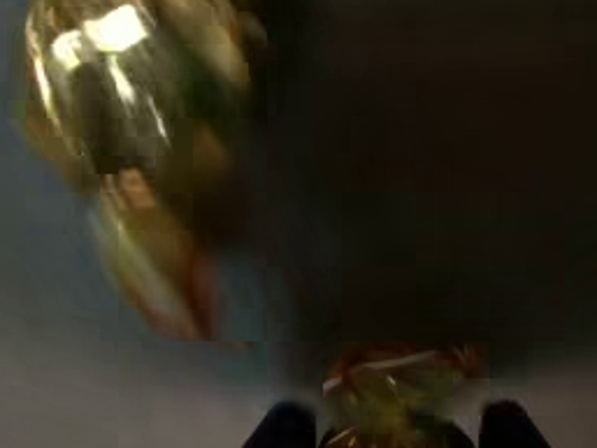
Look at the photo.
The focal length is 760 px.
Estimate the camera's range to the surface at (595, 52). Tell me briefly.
It's about 7.6 cm away.

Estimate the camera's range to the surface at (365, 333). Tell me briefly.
It's about 10.0 cm away.

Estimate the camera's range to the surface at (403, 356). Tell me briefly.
It's about 10.2 cm away.

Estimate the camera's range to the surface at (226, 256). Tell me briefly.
It's about 9.4 cm away.

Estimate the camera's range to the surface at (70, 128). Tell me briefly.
It's about 6.5 cm away.

